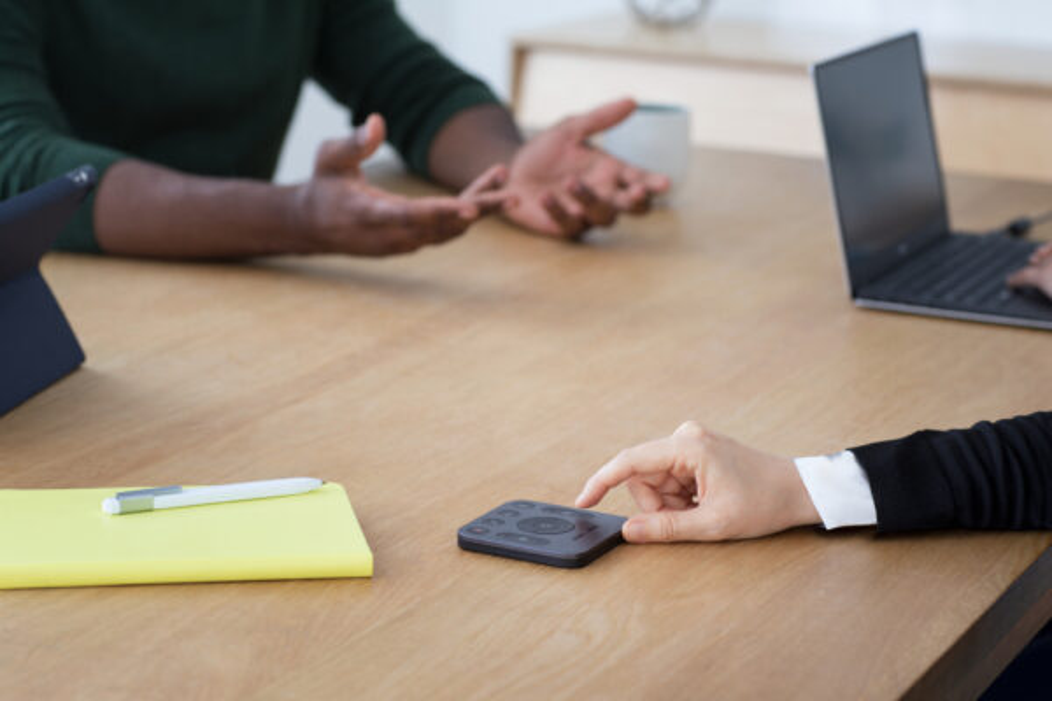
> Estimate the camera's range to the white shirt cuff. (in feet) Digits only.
4.1
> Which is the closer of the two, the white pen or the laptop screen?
white pen
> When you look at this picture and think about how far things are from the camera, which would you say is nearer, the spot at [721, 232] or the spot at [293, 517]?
spot at [293, 517]
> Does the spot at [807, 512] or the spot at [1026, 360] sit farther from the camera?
spot at [1026, 360]
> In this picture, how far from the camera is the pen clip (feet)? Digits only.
4.0
